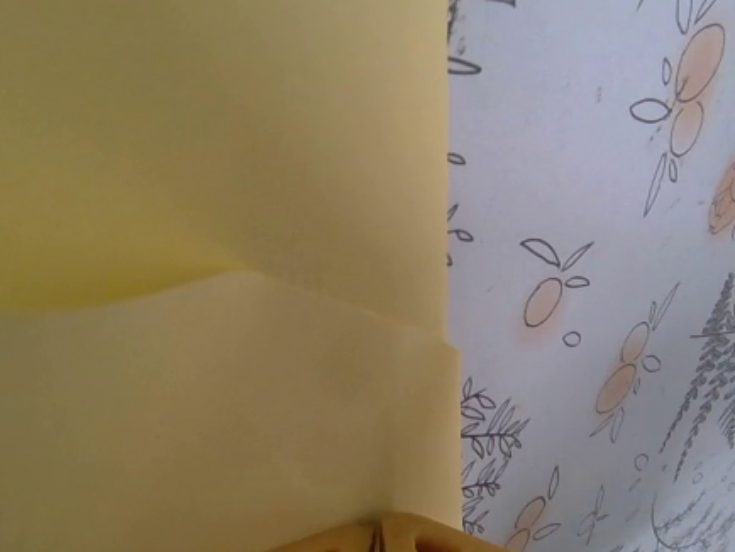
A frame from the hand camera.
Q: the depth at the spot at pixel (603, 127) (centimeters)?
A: 9.0 cm
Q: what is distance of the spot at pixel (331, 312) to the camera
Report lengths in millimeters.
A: 69 mm
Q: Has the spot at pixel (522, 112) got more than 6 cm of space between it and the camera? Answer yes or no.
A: Yes
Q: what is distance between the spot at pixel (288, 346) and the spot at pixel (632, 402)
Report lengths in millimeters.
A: 98 mm
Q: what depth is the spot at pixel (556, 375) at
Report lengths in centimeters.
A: 11.0 cm
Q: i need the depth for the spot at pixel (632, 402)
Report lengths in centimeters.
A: 13.9 cm
